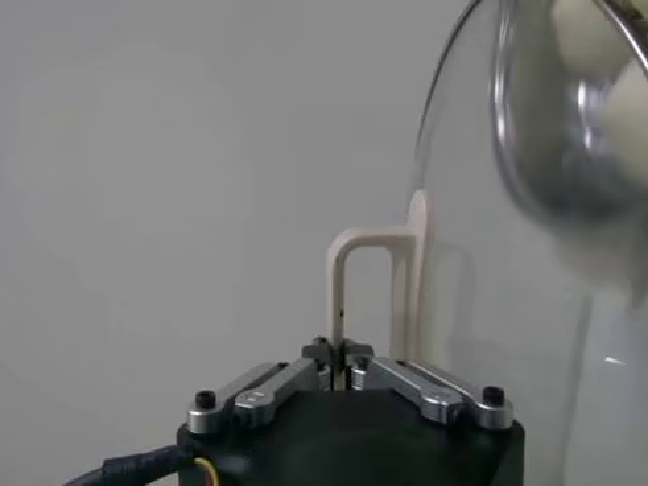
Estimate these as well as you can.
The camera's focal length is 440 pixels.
Pixel (36, 320) and the handle at (367, 279) are 474 millimetres apart.
The direct distance between pixel (65, 396) and pixel (122, 147) works out to 373 millimetres.
The scene depth at the handle at (367, 279) is 574 millimetres.
Pixel (36, 320) appears at a camera distance of 603 millimetres.
